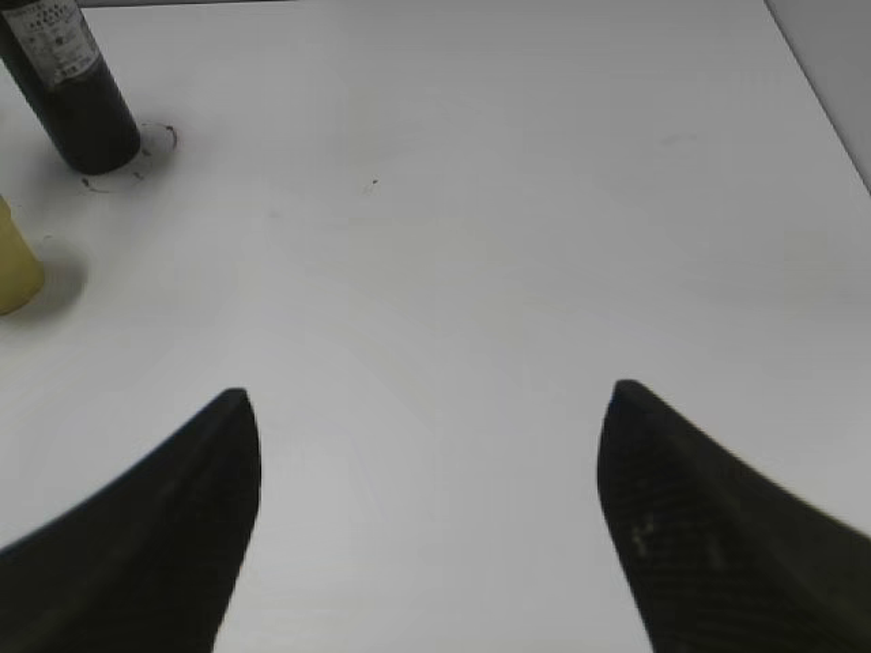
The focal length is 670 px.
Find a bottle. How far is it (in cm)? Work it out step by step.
Location: (75, 95)
Endpoints: (26, 100), (105, 62)
Size in pixels = √((105 - 26)² + (100 - 62)²) = 88 px
Actual size ≈ 5.3 cm
Distance = focal length · actual size / size in pixels = 670 · 5.3 / 88 = 40.4 cm
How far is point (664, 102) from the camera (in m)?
0.51
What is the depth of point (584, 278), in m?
0.42
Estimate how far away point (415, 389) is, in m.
0.38
